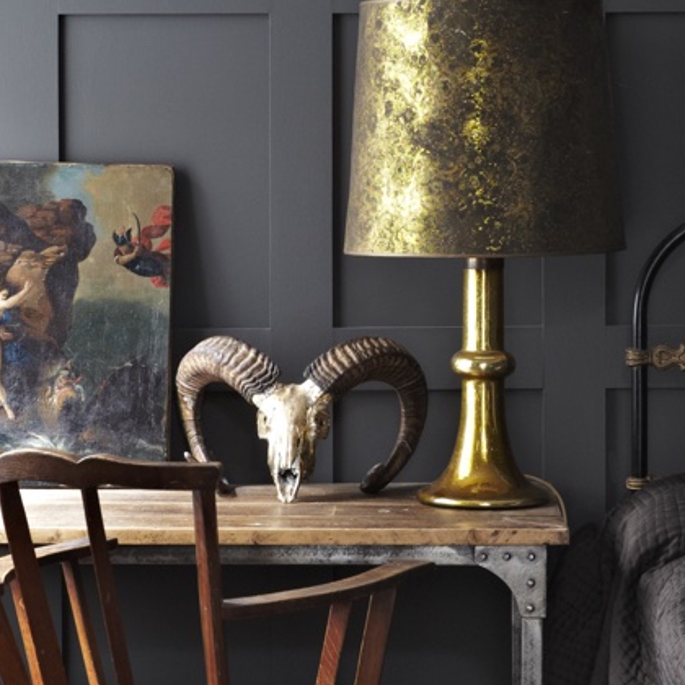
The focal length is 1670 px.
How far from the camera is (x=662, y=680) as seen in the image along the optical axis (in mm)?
2562

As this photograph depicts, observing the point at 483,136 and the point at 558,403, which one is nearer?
the point at 483,136

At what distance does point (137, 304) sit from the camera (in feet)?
10.7

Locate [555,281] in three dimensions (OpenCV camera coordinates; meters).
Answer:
(0.42, -0.12, 3.27)

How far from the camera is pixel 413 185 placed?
2.84m

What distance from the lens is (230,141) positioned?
329cm

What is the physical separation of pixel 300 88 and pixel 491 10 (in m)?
0.60

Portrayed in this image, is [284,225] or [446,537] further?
[284,225]

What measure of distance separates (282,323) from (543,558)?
0.81 meters

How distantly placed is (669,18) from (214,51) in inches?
35.4

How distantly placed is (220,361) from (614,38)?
3.29 feet

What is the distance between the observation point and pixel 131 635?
3.33 meters

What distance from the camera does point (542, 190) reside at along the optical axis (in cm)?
280

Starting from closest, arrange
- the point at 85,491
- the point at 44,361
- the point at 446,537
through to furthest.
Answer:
the point at 85,491
the point at 446,537
the point at 44,361

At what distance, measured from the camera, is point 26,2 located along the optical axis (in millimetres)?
3263

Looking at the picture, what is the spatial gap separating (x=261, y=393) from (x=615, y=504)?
0.76 metres

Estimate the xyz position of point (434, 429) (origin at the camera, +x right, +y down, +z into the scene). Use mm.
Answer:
(182, 171, 3305)

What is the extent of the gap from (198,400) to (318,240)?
422mm

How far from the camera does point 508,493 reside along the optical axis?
2.93 meters

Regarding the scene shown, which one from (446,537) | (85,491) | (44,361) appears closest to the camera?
(85,491)

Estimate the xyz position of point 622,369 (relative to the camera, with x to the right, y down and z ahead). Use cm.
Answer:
(55, 5, 329)

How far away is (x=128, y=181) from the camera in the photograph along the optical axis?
3.26 metres
